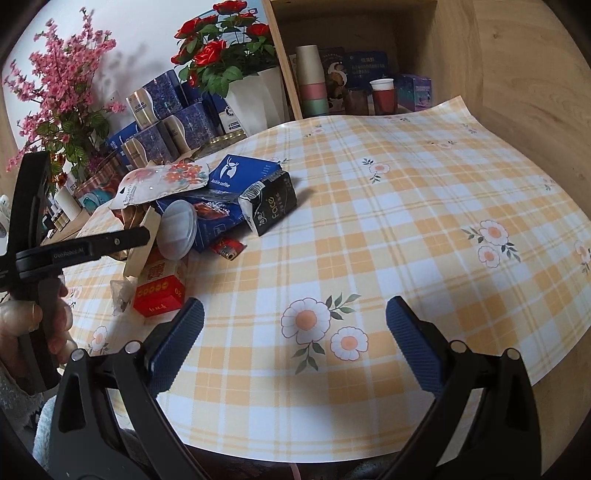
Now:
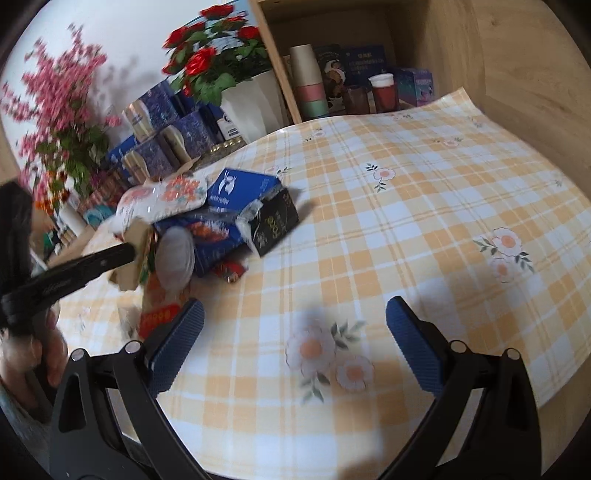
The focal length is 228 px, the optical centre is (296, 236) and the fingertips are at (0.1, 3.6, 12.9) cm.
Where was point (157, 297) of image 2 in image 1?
[155, 270]
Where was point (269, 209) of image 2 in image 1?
[270, 190]
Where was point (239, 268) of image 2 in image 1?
[238, 245]
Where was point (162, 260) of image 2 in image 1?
[163, 232]
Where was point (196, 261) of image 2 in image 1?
[197, 235]
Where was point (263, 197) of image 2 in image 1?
[265, 179]
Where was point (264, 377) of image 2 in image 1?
[259, 347]
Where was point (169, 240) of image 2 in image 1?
[173, 211]
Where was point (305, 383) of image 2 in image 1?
[300, 351]
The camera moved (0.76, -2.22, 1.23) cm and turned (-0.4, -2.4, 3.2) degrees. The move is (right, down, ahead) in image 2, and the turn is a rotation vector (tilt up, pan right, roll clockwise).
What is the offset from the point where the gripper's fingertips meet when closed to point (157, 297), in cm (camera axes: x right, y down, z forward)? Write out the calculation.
Same point in image 1: (155, 270)
Lens distortion: too large to triangulate
Depth ≈ 20.9 cm
Right of the camera ≈ -15.1 cm
Down from the camera ≈ 6.6 cm
From the fingertips = (right, down, depth) - fingertips = (-15.1, 6.6, 20.9) - (0.1, 3.6, 12.9) = (-15.2, 3.0, 8.0) cm
Would the fingertips close on that exact spot? no
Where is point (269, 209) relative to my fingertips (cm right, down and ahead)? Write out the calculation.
Same point in image 1: (270, 190)
Lens distortion: small
With the camera's turn undone = (270, 190) rotated by (0.4, 2.4, -3.2) degrees = (277, 190)
Shift in y = 190 - 209 = -19 px
Pixels from centre = 190 - 236 = -46 px
Depth = (focal length · move down - pixels from centre · move ahead) / shift = (228 · (-2.22) - (-46) · 1.23) / (-19) = (-506.16 - (-56.58)) / (-19) = -449.58 / (-19) = 23.7 cm
Right of the camera = (x - centre x) · depth / focal length = (269 - 296) · 23.7 / 228 = -2.8 cm
Down from the camera = (y - centre y) · depth / focal length = (209 - 236) · 23.7 / 228 = -2.8 cm
From the fingertips = (right, down, depth) - fingertips = (-2.8, -2.8, 23.7) - (0.1, 3.6, 12.9) = (-2.9, -6.4, 10.8) cm
Would the fingertips close on that exact spot? no
